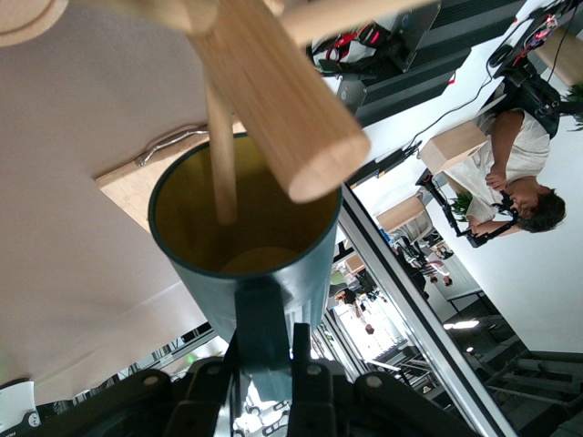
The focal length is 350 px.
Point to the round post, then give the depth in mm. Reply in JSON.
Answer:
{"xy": [272, 100], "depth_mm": 87}

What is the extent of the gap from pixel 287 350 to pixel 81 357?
4.160ft

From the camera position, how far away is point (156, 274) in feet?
2.88

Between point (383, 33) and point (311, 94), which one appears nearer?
point (311, 94)

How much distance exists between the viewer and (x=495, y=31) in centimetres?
62.6

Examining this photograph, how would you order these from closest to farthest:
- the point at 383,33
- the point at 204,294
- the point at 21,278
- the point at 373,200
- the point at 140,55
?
the point at 204,294 → the point at 140,55 → the point at 383,33 → the point at 21,278 → the point at 373,200

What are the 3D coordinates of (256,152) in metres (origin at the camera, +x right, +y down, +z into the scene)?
(-0.018, -0.033, 0.169)

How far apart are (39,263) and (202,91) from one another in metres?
0.40

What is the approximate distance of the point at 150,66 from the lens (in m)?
0.38

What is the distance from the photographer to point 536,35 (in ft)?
2.81

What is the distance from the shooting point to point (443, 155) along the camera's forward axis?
3.815 feet

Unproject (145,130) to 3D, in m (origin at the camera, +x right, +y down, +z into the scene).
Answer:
(-0.192, -0.118, 0.452)

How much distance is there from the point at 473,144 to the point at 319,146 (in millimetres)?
1290

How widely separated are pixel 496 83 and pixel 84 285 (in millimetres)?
1214

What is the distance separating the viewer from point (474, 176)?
5.919 feet

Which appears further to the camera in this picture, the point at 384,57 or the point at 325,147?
the point at 384,57

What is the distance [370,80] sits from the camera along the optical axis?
563mm

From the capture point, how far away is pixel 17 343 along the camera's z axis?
783mm
